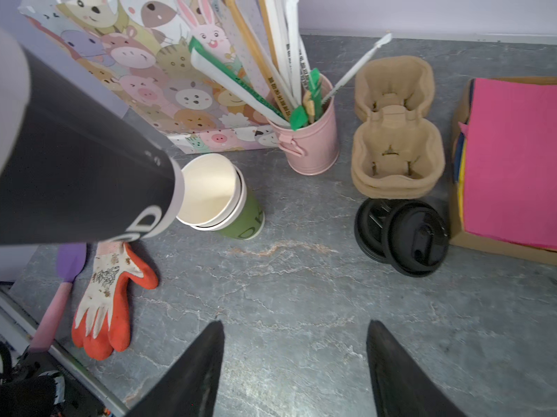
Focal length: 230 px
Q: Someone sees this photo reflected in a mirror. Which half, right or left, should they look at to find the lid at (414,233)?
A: left
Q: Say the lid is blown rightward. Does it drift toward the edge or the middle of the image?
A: the edge
